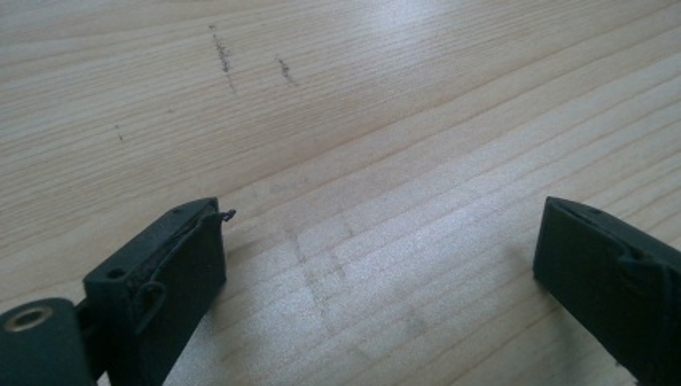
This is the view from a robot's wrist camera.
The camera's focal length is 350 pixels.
What is the depth value of pixel (201, 291)? Answer in centimetres.
Depth: 7.8 centimeters.
Please estimate how far pixel (79, 29) lies from pixel (476, 145). Answer in centimetres.
It comes to 17.0 centimeters.
Answer this for the image: pixel (137, 222) closer to the camera than pixel (607, 23)? (yes/no)
yes
